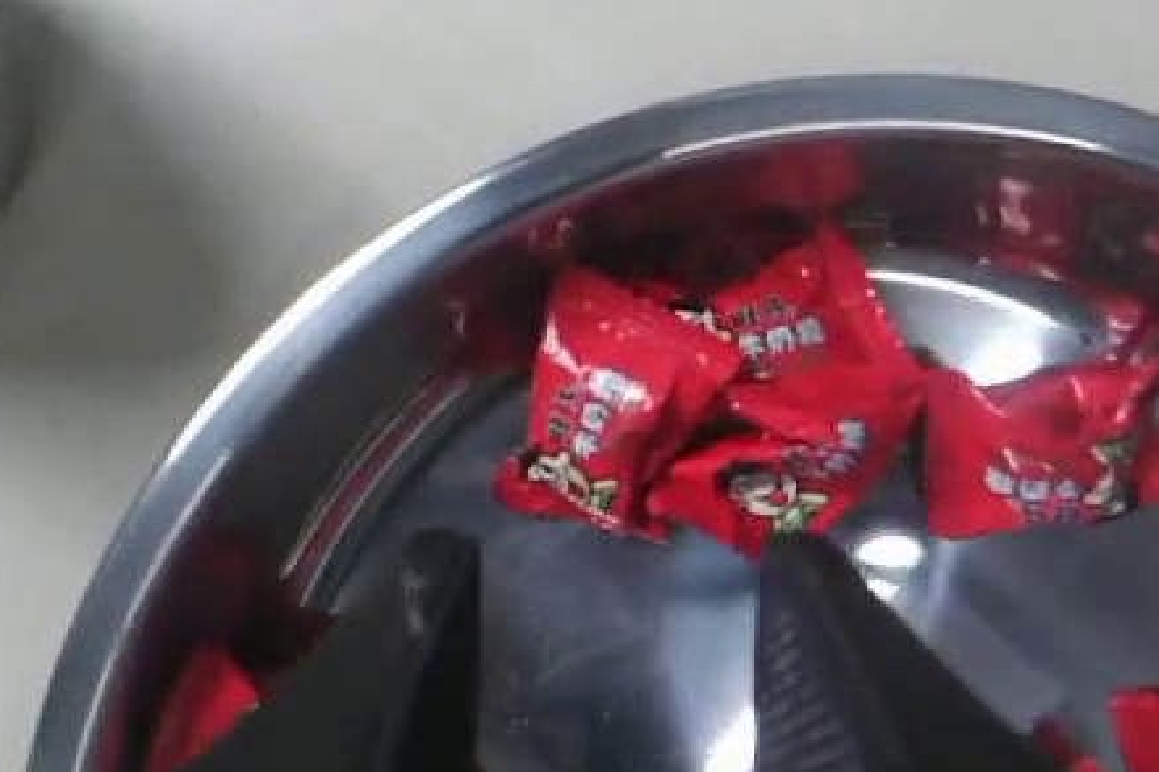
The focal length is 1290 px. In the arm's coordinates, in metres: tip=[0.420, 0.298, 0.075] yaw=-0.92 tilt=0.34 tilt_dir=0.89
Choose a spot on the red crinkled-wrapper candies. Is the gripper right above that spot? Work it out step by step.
Red crinkled-wrapper candies: pixel (779, 397)
Going straight down, the gripper lands at: (658, 482)
Offset right in the image ≈ 0.018 m
Offset up in the image ≈ 0.014 m
Image right, in the arm's axes = (cos(yaw), sin(yaw)) = (cos(-0.92), sin(-0.92)) = (0.606, -0.796)
Image up, in the arm's axes = (-sin(yaw), cos(yaw)) = (0.796, 0.606)
Move = offset right · image right + offset up · image up = 0.018 · (0.606, -0.796) + 0.014 · (0.796, 0.606) = (0.022, -0.006) m
Goal = tip + move = (0.420, 0.298) + (0.022, -0.006) = (0.442, 0.292) m
Distance to move = √(0.022² + (-0.006)²) = 0.023 m
Lined up (within 0.02 m)? 0.023 ≥ 0.02, so no
